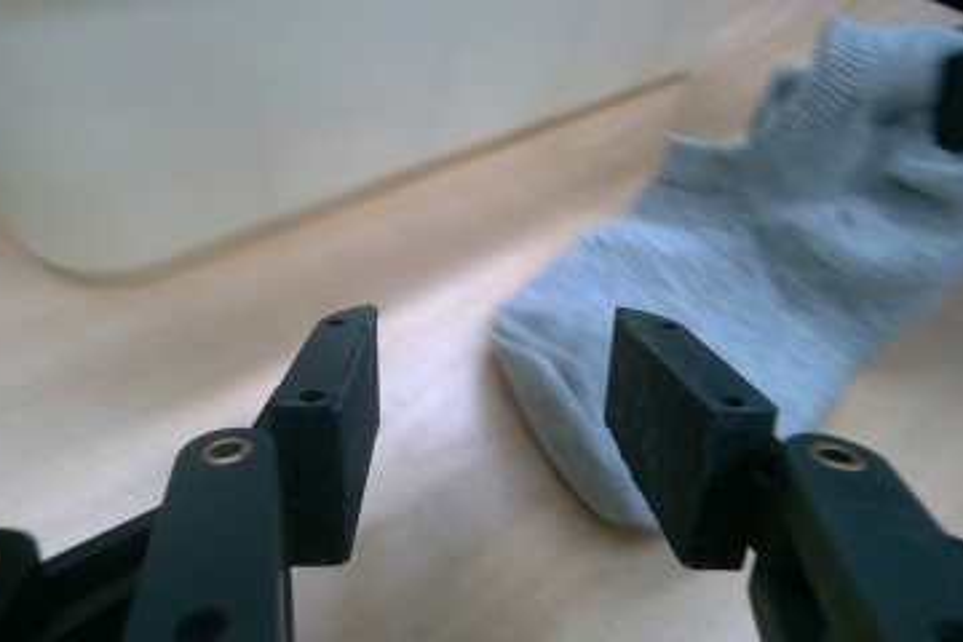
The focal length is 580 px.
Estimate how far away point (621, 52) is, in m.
0.215
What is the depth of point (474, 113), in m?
0.185
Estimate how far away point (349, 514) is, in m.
0.077
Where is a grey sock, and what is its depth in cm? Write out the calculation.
Location: (806, 231)
Edge pixels: (669, 157), (862, 357)
Apparent size = sqrt((862 - 669)^2 + (357 - 157)^2) = 278 px
Actual size ≈ 8.1 cm
Depth = focal length * actual size / apparent size = 580 * 8.1 / 278 = 16.9 cm
